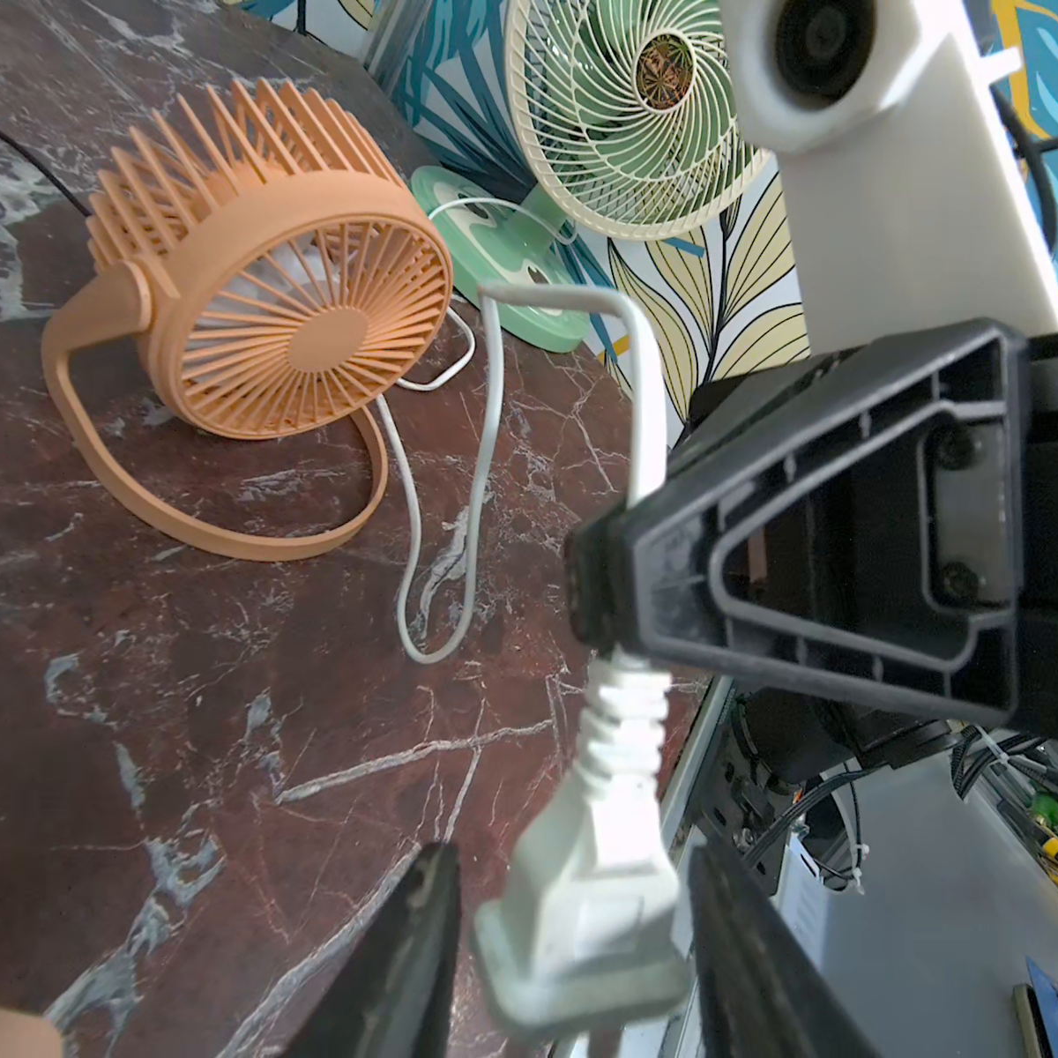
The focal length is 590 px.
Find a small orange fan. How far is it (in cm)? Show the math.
Position in the image: (271, 258)
Edges: (172, 536), (321, 97)
Size in pixels = sqrt((321 - 172)^2 + (536 - 97)^2) = 464 px
True size ≈ 17.3 cm
Distance from the camera = focal length * true size / size in pixels = 590 * 17.3 / 464 = 22.0 cm
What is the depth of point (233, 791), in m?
0.212
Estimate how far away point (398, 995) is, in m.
0.065
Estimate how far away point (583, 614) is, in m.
0.078
